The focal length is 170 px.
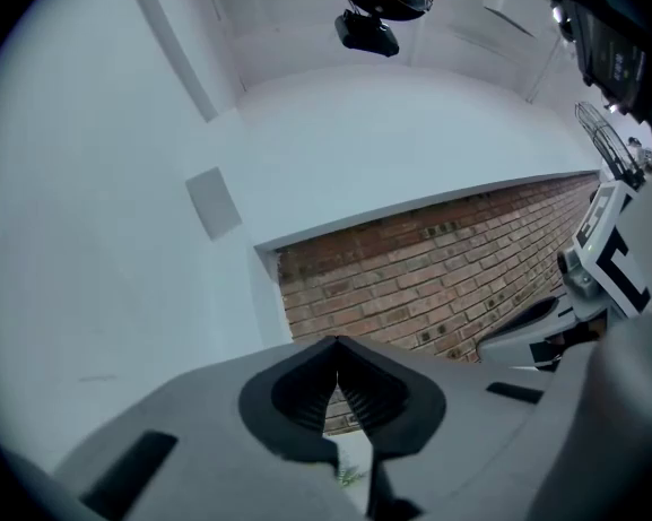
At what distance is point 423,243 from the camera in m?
0.703

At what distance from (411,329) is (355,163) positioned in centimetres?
73.5

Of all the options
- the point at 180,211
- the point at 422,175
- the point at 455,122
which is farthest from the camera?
the point at 455,122

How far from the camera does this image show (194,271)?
1.544 ft

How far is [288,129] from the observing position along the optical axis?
78.5 cm

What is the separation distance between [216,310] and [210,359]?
6.31 inches

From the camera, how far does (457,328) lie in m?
0.581

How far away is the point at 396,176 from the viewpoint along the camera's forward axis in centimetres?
63.4

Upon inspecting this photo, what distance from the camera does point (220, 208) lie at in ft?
1.787

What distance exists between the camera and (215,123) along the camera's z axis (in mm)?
634

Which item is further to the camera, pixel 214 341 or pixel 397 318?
pixel 397 318

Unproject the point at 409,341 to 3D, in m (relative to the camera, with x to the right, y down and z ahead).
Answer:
(0.327, 0.326, 0.598)

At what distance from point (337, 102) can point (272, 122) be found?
430mm

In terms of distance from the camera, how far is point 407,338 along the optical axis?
23.76 inches

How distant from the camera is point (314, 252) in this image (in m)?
0.753

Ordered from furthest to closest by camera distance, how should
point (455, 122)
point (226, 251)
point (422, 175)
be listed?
point (455, 122), point (422, 175), point (226, 251)

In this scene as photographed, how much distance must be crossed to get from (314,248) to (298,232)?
15.6cm

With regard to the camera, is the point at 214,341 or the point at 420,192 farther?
the point at 420,192

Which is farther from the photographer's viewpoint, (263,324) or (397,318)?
(397,318)

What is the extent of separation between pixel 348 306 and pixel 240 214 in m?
0.546

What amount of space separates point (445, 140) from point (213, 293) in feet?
4.217

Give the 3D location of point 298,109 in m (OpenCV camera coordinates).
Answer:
(-0.183, -0.951, 0.849)

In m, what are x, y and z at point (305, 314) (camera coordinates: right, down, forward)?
(-0.084, 0.222, 0.680)
